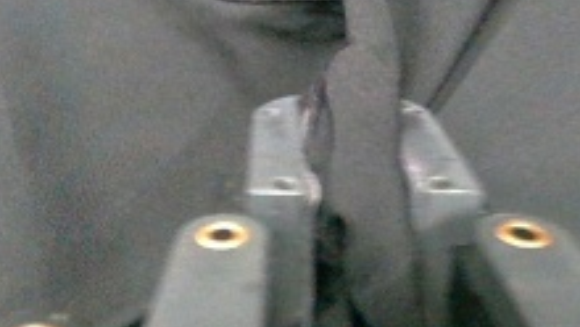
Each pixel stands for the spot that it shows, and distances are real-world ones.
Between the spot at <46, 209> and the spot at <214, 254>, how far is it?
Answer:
5.9 cm
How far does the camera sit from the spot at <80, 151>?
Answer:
11.9 cm
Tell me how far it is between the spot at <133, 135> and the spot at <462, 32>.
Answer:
7.8 cm
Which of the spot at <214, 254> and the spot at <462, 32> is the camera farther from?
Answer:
The spot at <462, 32>
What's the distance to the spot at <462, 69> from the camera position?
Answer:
13.3 cm
